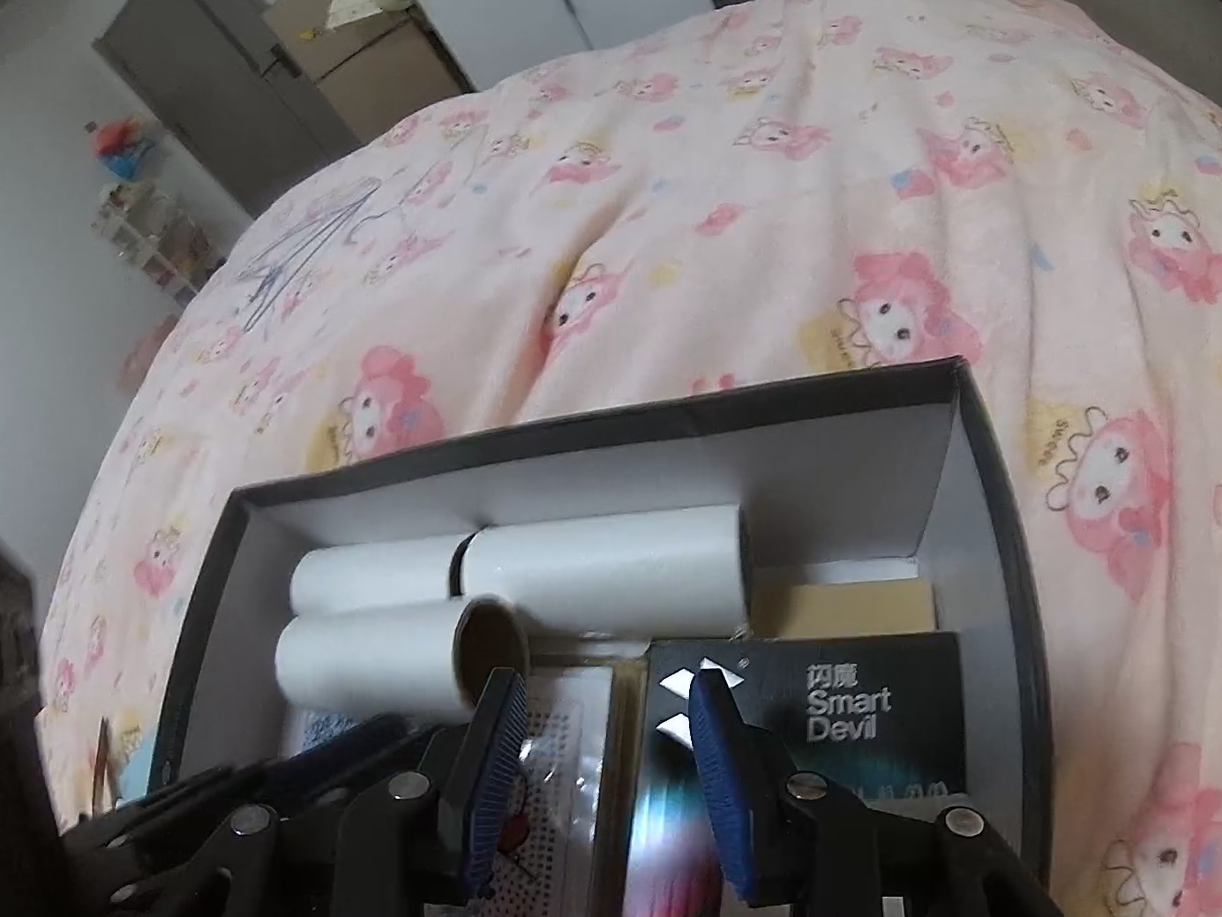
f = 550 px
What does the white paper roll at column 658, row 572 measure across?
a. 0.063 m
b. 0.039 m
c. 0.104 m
b.
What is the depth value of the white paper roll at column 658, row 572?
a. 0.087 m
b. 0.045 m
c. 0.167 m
c.
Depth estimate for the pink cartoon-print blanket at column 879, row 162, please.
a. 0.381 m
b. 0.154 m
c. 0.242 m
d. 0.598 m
c.
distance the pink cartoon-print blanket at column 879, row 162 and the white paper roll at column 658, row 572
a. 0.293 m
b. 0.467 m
a.
